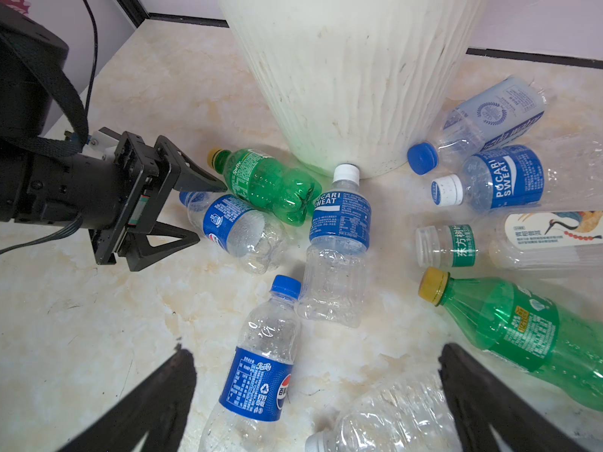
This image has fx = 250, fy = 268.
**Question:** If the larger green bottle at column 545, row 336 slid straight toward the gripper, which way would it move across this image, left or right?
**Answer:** left

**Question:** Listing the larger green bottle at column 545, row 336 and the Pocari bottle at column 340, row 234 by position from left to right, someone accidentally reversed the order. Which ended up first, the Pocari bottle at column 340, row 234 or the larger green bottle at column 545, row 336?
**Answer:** the larger green bottle

